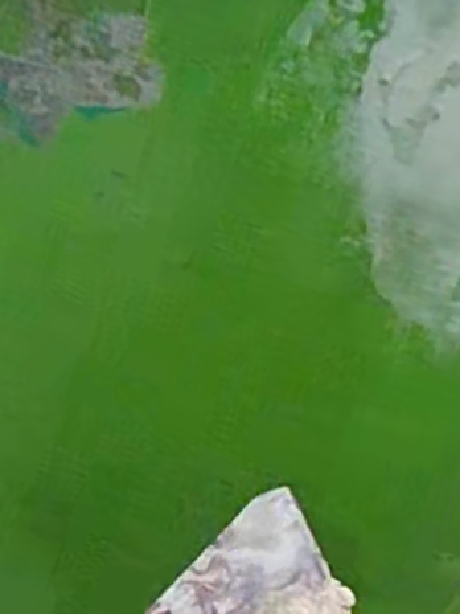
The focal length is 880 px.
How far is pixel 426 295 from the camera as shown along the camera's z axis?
424 millimetres

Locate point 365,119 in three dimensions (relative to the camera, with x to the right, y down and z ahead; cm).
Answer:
(5.6, -7.7, 37.4)

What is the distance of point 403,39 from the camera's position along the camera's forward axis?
13.81 inches

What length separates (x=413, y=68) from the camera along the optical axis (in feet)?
1.174

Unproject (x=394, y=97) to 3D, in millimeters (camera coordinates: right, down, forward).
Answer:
(67, -84, 366)

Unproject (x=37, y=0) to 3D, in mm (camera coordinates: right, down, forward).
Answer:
(-77, -122, 368)

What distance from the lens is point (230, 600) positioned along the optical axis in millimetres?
375

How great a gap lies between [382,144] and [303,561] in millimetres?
183

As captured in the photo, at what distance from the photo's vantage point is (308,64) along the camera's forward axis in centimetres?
36.5

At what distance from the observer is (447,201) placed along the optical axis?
39.2 centimetres

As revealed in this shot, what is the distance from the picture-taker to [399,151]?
38.1 centimetres

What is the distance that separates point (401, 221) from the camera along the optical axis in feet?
1.320

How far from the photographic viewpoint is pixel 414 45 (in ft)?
1.155
